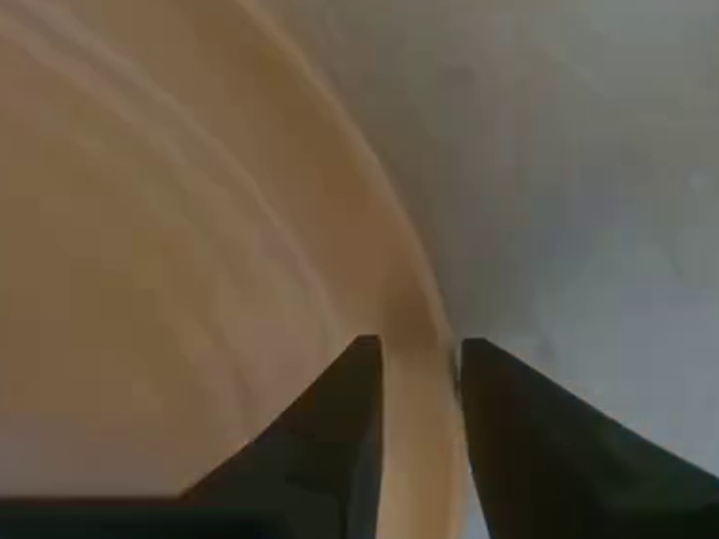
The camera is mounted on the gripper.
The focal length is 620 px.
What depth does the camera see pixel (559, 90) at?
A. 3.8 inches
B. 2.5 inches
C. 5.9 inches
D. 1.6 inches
A.

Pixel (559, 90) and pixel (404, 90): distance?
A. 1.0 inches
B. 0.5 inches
A.

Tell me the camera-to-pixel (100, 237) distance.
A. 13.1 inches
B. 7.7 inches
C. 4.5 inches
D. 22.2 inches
C.

